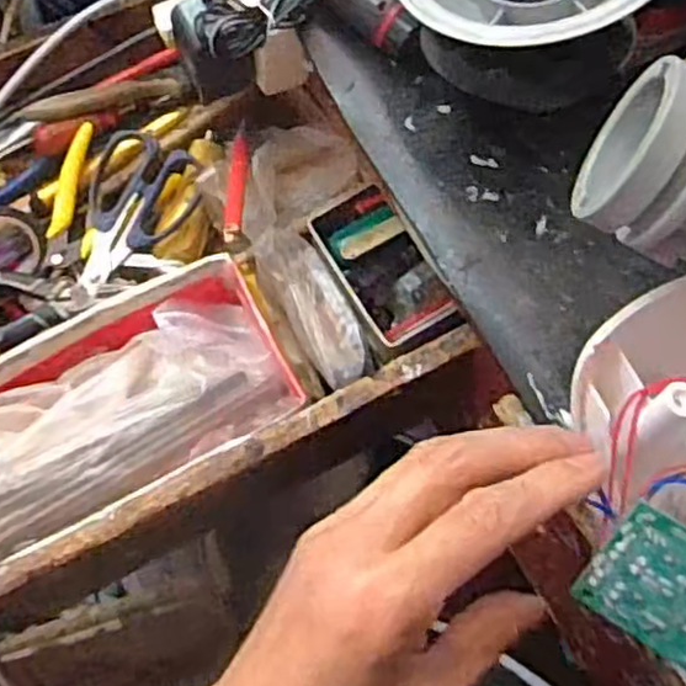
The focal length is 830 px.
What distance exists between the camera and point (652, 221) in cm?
29.7

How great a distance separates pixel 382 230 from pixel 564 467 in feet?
0.877

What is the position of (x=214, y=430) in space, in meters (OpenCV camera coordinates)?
(-0.080, 0.050, 0.524)

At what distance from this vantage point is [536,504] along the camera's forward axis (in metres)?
0.298

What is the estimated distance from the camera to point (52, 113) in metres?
0.604

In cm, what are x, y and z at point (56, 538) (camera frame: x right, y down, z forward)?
(-16.2, 10.6, 48.4)

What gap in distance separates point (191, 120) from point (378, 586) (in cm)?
43.0

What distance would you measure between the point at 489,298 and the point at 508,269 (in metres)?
0.020

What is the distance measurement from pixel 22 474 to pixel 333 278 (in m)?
0.222

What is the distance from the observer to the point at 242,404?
530mm

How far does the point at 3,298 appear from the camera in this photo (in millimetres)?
605

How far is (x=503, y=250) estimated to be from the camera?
0.456 metres

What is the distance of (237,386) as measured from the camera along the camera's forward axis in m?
0.529

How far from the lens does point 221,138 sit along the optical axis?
0.622 meters

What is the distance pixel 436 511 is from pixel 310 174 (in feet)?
1.173

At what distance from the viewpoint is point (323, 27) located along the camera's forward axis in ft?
1.648

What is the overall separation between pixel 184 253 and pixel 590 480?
14.77 inches

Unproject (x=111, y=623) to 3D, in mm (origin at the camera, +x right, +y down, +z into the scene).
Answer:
(-211, 246, 793)
